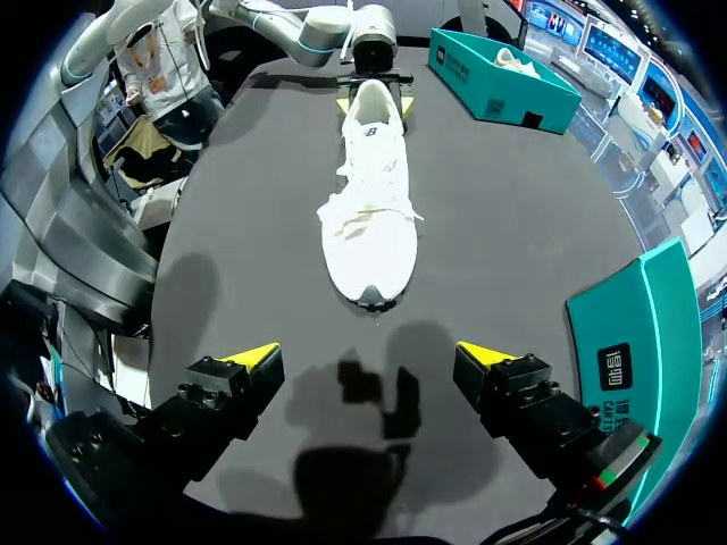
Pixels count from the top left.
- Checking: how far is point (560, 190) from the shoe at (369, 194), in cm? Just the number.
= 37.9
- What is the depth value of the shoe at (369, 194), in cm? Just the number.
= 23.5
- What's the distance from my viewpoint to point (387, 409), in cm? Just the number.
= 21.4
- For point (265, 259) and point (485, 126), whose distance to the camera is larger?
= point (485, 126)
